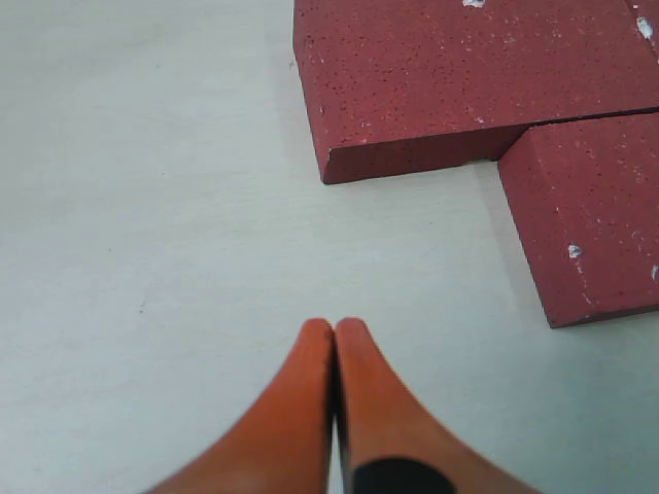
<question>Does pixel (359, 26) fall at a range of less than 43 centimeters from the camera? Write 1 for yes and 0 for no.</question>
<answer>1</answer>
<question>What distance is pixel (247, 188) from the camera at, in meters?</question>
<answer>0.335 meters.</answer>
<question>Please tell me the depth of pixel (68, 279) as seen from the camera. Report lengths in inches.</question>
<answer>11.8 inches.</answer>
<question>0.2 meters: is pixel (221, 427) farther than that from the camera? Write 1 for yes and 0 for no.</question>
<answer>1</answer>
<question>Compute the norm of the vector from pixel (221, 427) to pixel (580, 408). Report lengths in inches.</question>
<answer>8.3 inches.</answer>
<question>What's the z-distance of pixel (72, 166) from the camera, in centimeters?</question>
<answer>32.7 centimeters.</answer>
